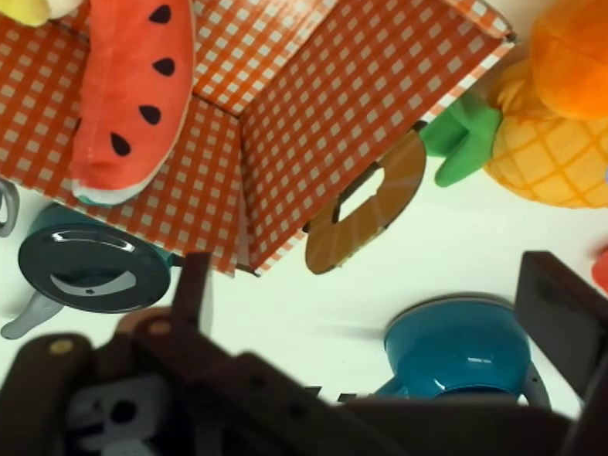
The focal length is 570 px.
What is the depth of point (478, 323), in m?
0.473
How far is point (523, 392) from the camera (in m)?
0.472
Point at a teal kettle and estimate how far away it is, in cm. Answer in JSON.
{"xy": [463, 347], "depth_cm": 46.6}
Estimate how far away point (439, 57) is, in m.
0.227
